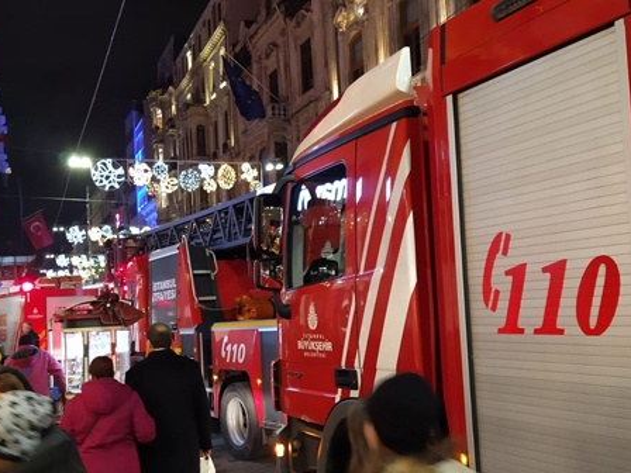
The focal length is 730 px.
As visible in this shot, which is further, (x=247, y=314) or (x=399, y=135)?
(x=247, y=314)

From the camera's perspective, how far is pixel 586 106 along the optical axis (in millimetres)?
3156

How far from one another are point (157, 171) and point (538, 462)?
16.2 meters

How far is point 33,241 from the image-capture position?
34331mm

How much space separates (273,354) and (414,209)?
4144mm

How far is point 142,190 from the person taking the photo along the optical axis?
6485 cm

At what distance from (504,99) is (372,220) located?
4.04ft

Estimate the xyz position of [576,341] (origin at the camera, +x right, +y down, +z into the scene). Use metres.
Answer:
(1.12, 0.45, 3.15)

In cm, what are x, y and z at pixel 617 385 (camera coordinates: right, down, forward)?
(123, 61, 299)

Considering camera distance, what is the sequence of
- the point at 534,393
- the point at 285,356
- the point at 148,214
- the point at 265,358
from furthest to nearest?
the point at 148,214
the point at 265,358
the point at 285,356
the point at 534,393

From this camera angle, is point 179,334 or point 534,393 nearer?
point 534,393

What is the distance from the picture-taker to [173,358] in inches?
198

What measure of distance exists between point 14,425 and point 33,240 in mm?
34568

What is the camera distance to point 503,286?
355cm

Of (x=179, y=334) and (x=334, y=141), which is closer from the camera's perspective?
(x=334, y=141)

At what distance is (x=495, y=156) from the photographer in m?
3.66

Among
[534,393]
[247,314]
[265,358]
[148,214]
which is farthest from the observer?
[148,214]

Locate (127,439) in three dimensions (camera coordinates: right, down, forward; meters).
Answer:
(-1.16, 1.25, 4.44)

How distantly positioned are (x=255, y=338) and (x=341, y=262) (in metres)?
3.63

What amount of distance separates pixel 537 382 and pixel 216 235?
28.6 feet

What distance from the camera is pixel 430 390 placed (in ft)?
7.49

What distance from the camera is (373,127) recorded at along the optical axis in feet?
14.9

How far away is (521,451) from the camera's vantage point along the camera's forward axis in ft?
11.2
